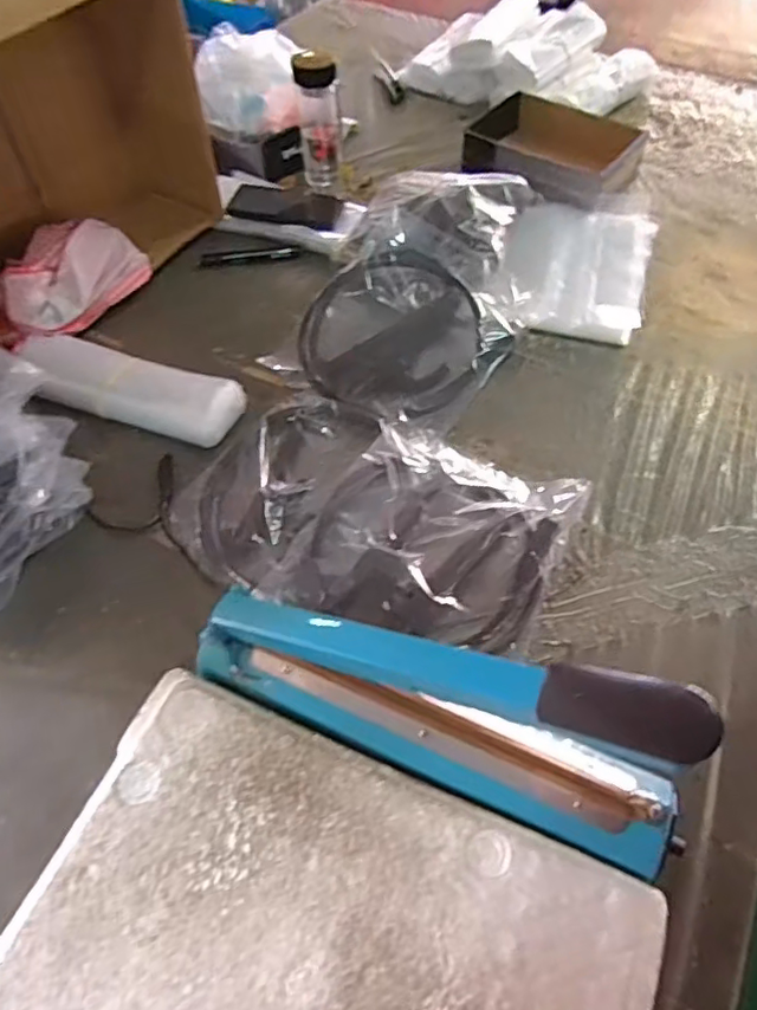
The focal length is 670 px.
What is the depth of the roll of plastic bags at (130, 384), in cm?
77.8
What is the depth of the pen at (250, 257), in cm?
95.5
